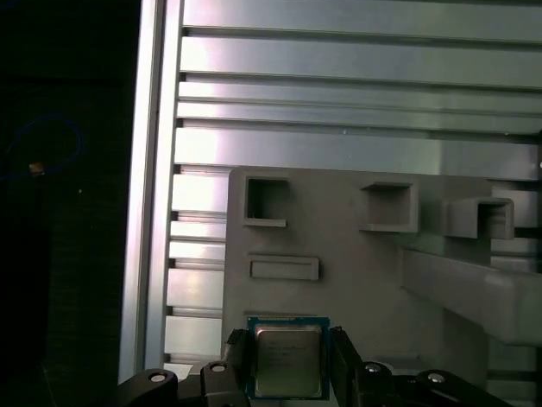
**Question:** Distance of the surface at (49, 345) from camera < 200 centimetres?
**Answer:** yes

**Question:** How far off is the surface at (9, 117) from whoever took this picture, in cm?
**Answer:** 115.3 centimetres

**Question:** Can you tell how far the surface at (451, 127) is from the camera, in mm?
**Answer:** 290 millimetres

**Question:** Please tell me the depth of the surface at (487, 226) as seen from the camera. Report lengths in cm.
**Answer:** 26.1 centimetres

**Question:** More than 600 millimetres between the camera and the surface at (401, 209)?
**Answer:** no

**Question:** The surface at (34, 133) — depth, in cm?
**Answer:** 115.4 centimetres

